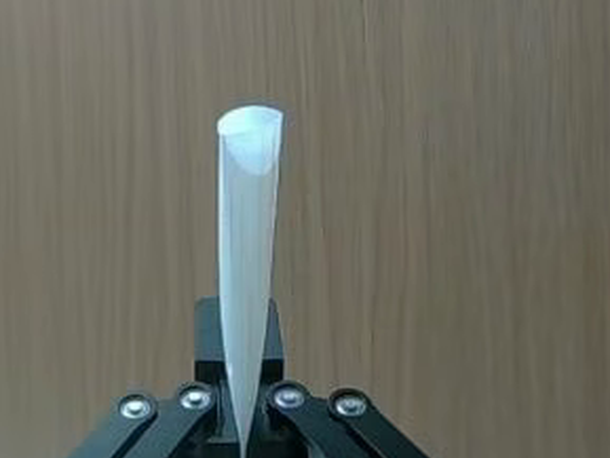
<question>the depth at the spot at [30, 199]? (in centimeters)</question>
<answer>32.0 cm</answer>
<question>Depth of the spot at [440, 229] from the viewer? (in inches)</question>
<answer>10.0 in</answer>
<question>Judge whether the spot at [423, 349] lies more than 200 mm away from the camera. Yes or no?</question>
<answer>yes</answer>
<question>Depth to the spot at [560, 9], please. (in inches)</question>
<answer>9.1 in</answer>
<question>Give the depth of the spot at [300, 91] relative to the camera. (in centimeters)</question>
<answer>26.5 cm</answer>
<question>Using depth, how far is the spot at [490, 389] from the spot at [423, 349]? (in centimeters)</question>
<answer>2.2 cm</answer>
